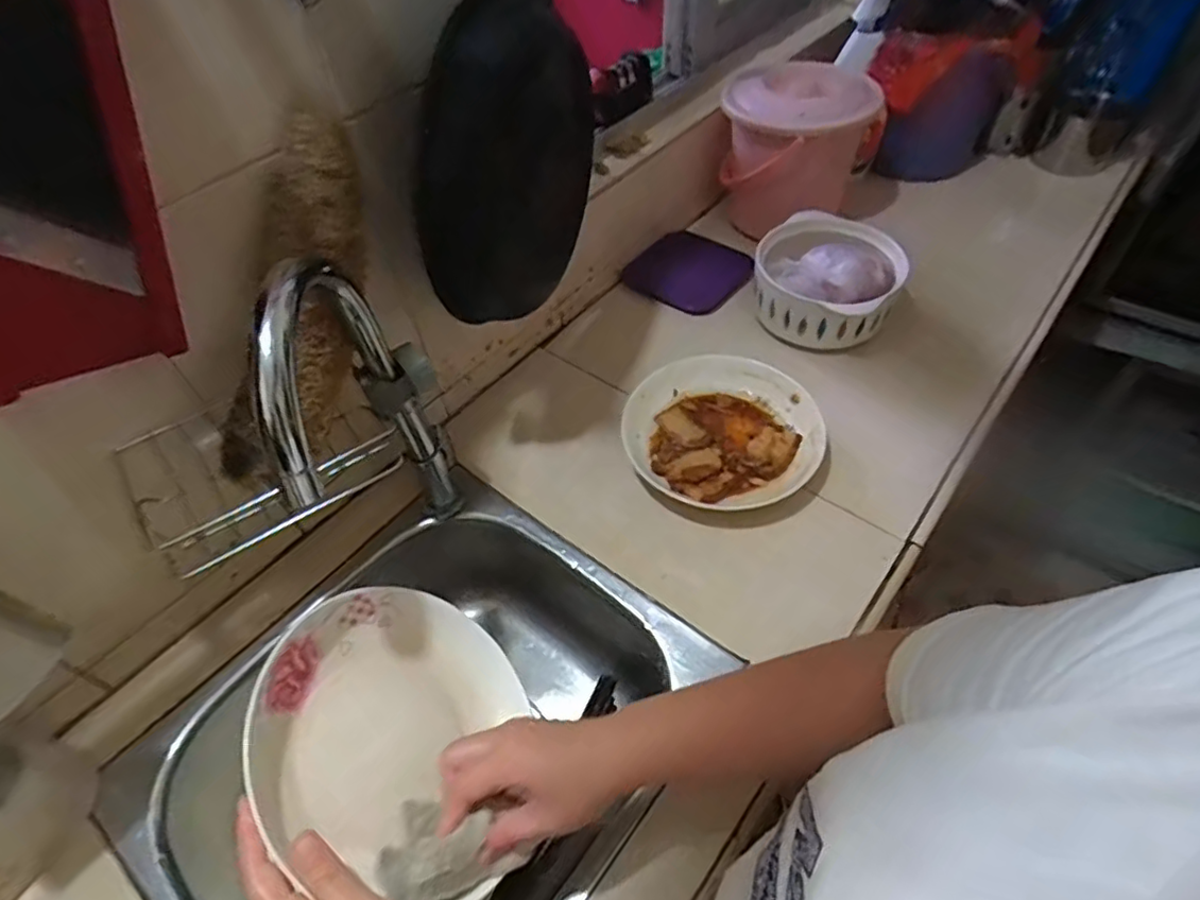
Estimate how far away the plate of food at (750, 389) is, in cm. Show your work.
Endpoints: (620, 433), (826, 433)
Actual size ≈ 22.3 cm
Size in the image = 826 − 620 = 206 px
Focal length ≈ 640 px
Distance from the camera = focal length × actual size / size in the image = 640 × 22.3 / 206 = 69.3 cm
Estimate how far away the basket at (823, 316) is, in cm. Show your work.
Endpoints: (753, 270), (910, 270)
Actual size ≈ 19.5 cm
Size in the image = 910 − 753 = 157 px
Distance from the camera = focal length × actual size / size in the image = 640 × 19.5 / 157 = 79.5 cm
